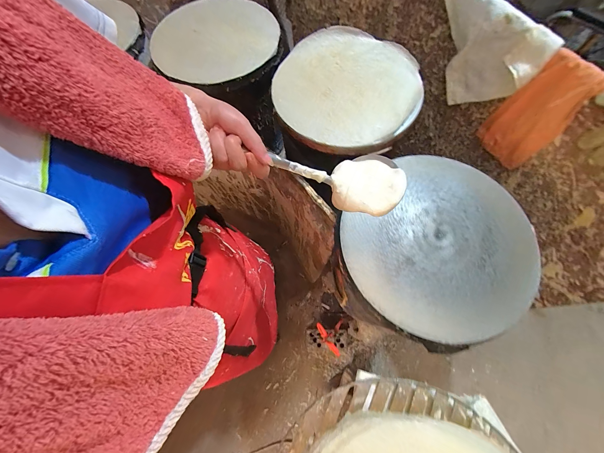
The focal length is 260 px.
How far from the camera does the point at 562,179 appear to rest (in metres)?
0.594

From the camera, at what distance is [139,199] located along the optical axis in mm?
237

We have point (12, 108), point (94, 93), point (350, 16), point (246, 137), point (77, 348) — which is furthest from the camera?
point (350, 16)

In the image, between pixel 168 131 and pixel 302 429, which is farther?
pixel 302 429

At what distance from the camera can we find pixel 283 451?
1106 mm

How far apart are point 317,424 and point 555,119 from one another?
0.787 meters

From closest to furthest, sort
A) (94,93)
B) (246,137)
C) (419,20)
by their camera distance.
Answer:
(94,93) < (246,137) < (419,20)

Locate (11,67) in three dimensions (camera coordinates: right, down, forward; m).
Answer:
(-0.158, -0.087, 0.139)

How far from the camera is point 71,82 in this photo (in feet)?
0.541

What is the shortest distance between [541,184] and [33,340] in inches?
34.96

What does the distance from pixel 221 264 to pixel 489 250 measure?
500 millimetres

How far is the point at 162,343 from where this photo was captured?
16.0 centimetres

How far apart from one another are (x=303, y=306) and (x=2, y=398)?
1.275m

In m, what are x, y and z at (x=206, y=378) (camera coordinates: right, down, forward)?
(-0.074, 0.117, 0.197)

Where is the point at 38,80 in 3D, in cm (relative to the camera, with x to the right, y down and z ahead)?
(-15.5, -8.5, 15.0)

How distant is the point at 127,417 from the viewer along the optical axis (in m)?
0.162

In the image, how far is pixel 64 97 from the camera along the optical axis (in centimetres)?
16.2

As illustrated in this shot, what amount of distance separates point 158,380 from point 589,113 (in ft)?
2.650

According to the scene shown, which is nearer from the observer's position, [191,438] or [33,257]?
[33,257]

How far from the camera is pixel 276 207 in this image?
3.810 feet

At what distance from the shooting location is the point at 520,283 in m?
0.478

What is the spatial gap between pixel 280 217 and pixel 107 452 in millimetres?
1092

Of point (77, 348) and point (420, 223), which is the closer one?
point (77, 348)
